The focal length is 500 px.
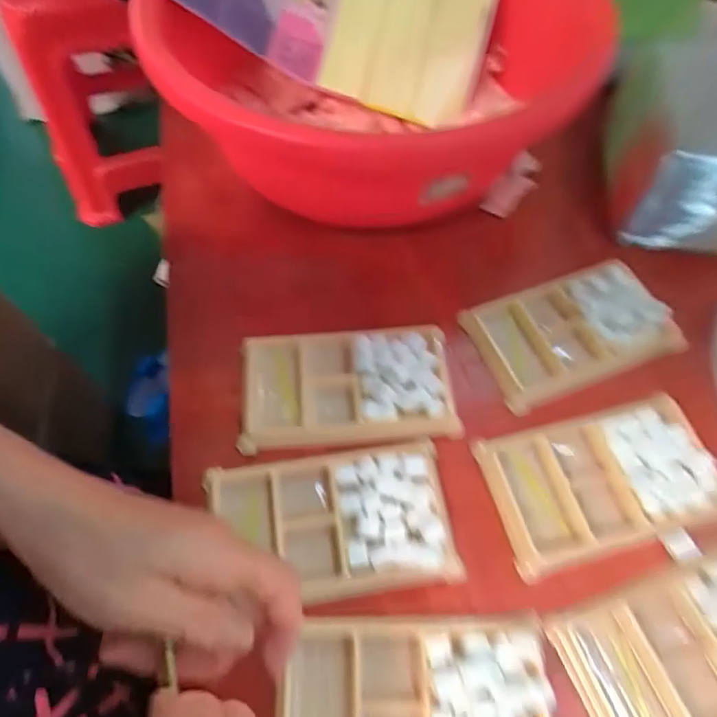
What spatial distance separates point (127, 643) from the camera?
0.21m

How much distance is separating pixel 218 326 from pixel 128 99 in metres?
1.21

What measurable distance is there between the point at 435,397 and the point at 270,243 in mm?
180

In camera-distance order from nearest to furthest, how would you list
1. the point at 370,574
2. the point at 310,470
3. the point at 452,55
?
the point at 370,574, the point at 310,470, the point at 452,55

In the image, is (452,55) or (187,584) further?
(452,55)

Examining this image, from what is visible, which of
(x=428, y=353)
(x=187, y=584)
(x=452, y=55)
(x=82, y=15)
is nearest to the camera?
(x=187, y=584)

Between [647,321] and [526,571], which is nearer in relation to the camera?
[526,571]

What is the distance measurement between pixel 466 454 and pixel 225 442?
150 mm

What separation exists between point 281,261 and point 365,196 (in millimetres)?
104

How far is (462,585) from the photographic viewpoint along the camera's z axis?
27.7 centimetres

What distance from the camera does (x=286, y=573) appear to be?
8.60 inches

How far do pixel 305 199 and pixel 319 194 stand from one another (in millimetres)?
24

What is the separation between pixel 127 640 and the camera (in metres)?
0.21

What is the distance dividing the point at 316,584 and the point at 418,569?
55 mm

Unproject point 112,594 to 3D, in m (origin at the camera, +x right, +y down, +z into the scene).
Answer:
(-0.091, 0.087, 0.185)

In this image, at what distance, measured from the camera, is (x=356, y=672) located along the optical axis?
0.819ft

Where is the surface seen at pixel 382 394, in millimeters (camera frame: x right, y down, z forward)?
(15, 23, 318)

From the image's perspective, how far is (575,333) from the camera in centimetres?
34.9

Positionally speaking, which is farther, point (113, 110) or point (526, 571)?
point (113, 110)

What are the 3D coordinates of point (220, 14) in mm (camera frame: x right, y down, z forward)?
(-102, -255, 369)

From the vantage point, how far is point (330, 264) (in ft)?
1.27

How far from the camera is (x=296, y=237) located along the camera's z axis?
39.3cm

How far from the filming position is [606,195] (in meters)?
0.39
